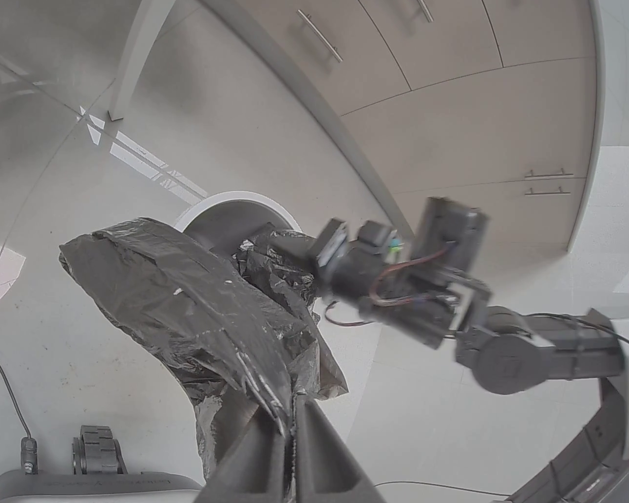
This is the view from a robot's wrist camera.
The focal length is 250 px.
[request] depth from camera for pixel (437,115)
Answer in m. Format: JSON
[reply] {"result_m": 0.585}
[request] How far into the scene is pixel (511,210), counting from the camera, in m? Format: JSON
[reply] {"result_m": 0.771}
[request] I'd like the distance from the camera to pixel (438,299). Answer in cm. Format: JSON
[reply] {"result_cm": 20.5}
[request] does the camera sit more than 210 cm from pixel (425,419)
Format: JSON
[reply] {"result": false}
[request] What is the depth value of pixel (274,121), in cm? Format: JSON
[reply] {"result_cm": 65.6}
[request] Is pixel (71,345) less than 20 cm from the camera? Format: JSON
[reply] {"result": false}
